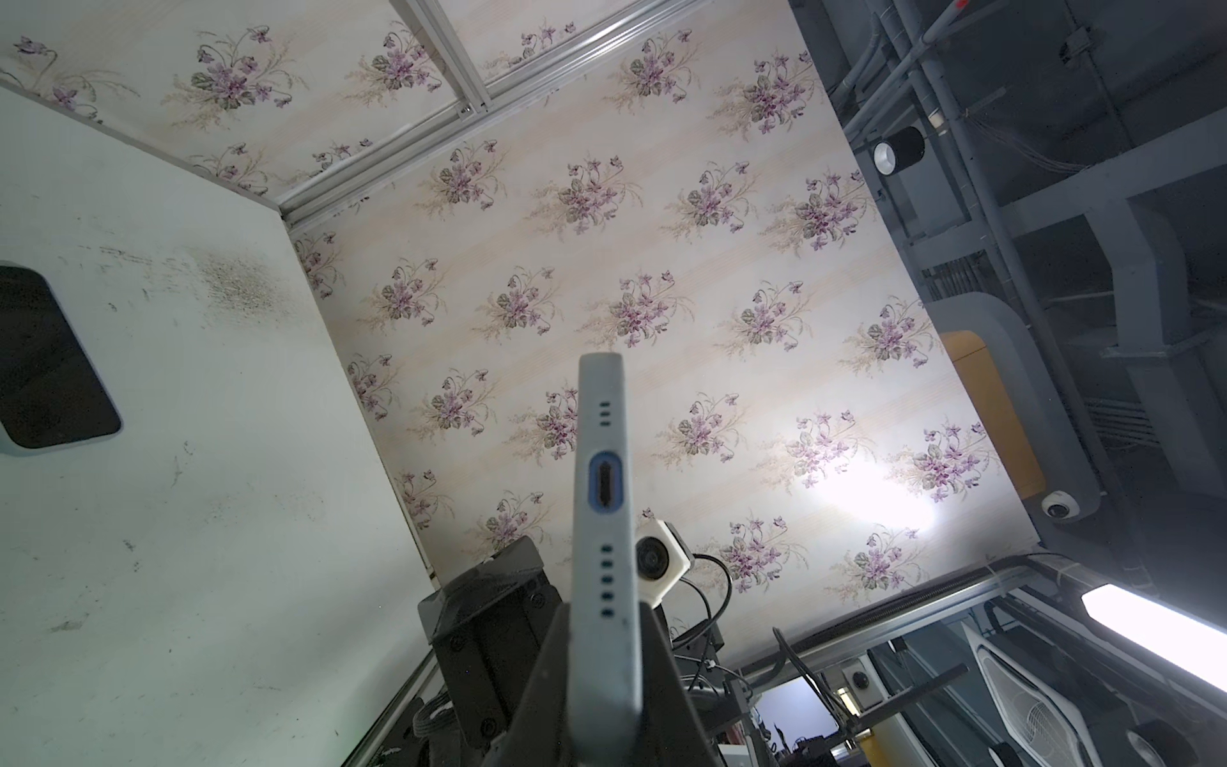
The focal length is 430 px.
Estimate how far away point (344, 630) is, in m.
0.516
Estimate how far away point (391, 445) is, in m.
0.801
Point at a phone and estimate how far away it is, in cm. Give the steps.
Position in the image: (602, 661)
Opposite edges: (572, 559), (634, 559)
Apparent size = 634 - 572 = 62 px
True size ≈ 1.0 cm
Distance from the camera = focal length · true size / apparent size = 430 · 1.0 / 62 = 6.9 cm
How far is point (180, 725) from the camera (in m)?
0.342
